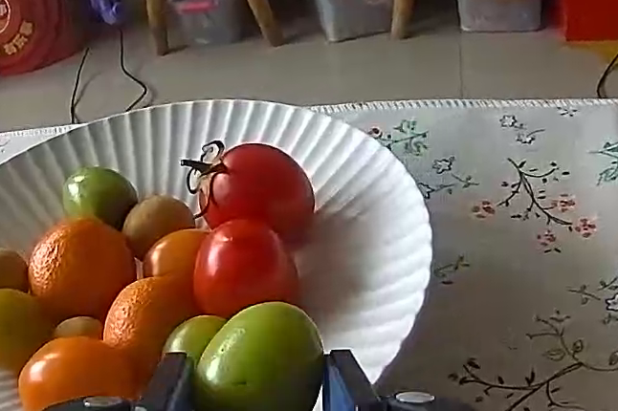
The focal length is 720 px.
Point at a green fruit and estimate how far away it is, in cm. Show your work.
Pixel: (257, 389)
Opposite edges: (205, 347), (315, 401)
Span in the image = sqrt((315 - 205)^2 + (401 - 347)^2) = 123 px
Real span: about 2.3 cm
Depth = focal length * real span / span in the image = 720 * 2.3 / 123 = 13.5 cm
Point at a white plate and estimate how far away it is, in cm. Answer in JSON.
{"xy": [388, 224], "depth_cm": 23.5}
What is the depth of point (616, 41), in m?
1.033
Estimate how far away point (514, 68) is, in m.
1.026
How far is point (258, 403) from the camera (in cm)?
12.8
